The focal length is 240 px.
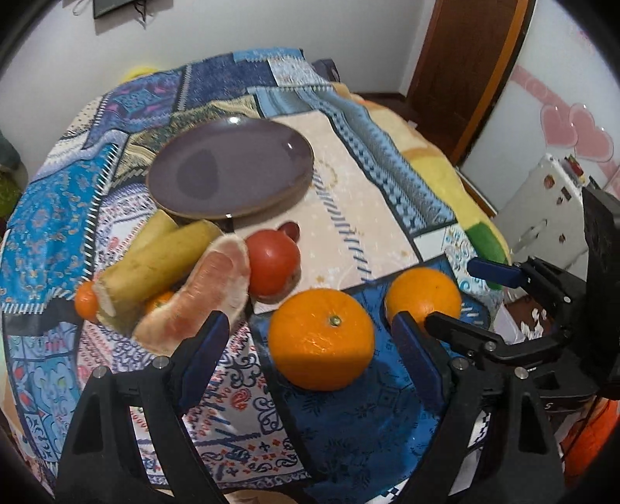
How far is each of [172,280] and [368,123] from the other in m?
0.358

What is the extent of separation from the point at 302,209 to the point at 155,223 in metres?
0.141

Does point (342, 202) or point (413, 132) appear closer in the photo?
point (342, 202)

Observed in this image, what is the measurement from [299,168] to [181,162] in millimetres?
143

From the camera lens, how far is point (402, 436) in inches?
4.71

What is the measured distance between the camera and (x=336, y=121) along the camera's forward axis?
330 millimetres

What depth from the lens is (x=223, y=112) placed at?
0.344 m

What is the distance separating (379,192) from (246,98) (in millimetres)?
311

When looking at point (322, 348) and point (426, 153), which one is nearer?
point (322, 348)

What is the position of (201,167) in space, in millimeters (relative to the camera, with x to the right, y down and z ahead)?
(-128, -97, 248)

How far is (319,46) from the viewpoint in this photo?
3.706ft

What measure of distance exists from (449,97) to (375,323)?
2.052 meters

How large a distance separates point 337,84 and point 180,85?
14.22 inches

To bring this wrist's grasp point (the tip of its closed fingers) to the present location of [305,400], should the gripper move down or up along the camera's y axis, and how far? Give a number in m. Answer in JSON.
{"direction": "down", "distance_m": 0.063}

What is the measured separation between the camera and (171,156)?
0.237m

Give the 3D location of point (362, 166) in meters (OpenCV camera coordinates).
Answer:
(0.066, -0.106, 0.287)

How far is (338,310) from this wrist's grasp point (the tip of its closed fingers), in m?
0.016

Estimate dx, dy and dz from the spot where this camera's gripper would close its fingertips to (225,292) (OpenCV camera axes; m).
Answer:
(-0.052, -0.009, 0.010)

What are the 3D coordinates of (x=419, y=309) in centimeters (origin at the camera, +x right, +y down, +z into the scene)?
(7.6, 4.1, 15.0)

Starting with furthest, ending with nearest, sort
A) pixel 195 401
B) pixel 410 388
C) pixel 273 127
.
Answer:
pixel 273 127 > pixel 410 388 > pixel 195 401

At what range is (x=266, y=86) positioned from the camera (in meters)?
0.400

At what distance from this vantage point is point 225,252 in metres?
0.136

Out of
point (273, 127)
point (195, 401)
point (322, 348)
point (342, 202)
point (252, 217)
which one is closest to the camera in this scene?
point (195, 401)

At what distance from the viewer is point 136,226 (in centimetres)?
19.7

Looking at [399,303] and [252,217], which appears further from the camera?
[252,217]

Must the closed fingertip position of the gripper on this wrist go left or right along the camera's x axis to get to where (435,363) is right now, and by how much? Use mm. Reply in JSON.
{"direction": "right", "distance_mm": 42}

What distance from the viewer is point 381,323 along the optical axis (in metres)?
0.178
